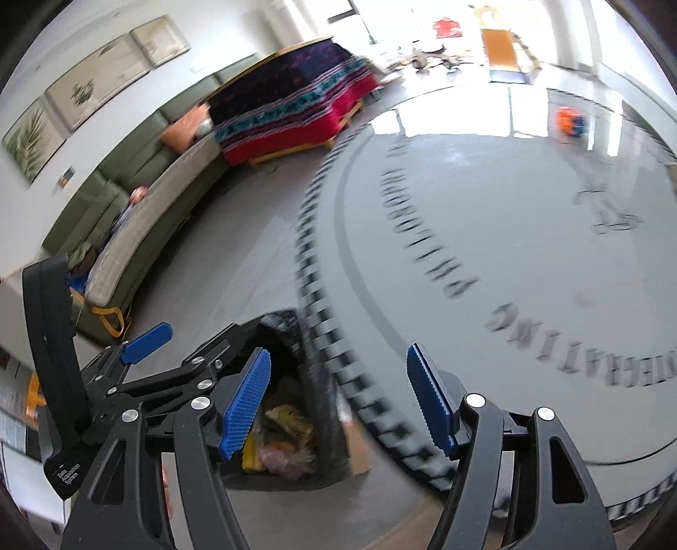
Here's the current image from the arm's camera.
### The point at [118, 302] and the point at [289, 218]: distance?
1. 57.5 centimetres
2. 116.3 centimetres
2. 116.3 centimetres

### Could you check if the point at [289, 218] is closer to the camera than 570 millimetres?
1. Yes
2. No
2. No

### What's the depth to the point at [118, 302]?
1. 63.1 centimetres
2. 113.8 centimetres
2. 113.8 centimetres

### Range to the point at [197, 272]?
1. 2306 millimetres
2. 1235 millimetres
2. 1235 millimetres

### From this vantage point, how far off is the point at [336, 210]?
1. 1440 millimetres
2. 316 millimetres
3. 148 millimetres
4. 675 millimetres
2. 316 millimetres

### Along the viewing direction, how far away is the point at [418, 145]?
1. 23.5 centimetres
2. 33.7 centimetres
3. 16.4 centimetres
2. 33.7 centimetres

